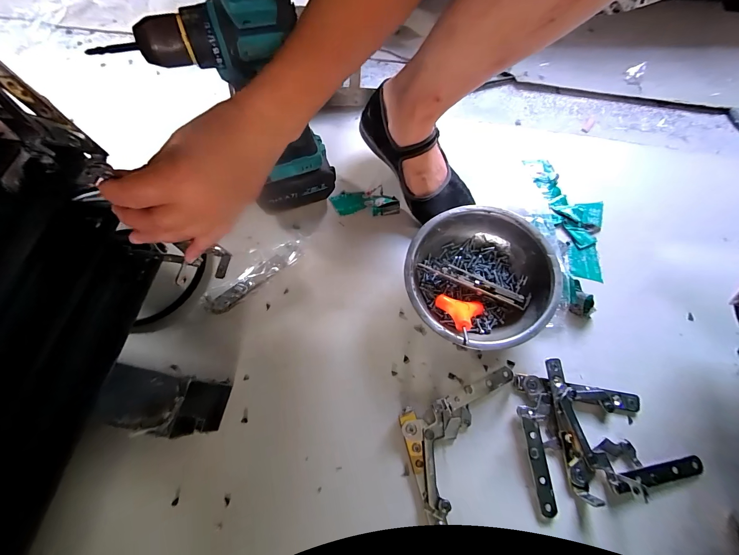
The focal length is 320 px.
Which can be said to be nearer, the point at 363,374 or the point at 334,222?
the point at 363,374

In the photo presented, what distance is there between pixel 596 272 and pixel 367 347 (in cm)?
33.8

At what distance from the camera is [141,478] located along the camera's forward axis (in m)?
0.367

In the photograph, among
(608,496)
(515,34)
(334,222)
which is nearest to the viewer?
(515,34)

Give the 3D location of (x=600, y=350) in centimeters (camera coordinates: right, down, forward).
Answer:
(43.4, 13.7, 59.8)

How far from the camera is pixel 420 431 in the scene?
1.216 ft

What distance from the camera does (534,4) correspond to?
0.246 m

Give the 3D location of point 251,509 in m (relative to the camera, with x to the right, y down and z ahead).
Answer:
(-0.130, 0.254, 0.349)

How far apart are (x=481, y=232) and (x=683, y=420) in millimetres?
370

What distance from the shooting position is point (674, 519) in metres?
0.341

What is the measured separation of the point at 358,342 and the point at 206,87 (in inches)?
25.01

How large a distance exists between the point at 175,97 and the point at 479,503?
90.4 centimetres

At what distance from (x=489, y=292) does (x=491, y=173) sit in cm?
27.3

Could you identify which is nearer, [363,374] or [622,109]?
[363,374]

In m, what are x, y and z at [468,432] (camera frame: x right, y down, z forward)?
(0.117, 0.182, 0.374)

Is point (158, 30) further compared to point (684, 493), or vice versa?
point (684, 493)

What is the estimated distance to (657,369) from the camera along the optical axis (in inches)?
18.72

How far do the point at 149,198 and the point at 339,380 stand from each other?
282 mm

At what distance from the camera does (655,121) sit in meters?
0.566

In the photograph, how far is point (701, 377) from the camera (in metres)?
0.411

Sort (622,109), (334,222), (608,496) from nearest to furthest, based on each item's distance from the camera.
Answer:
(608,496)
(334,222)
(622,109)

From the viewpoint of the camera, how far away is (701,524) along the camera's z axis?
34.0cm

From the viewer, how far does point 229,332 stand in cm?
42.7
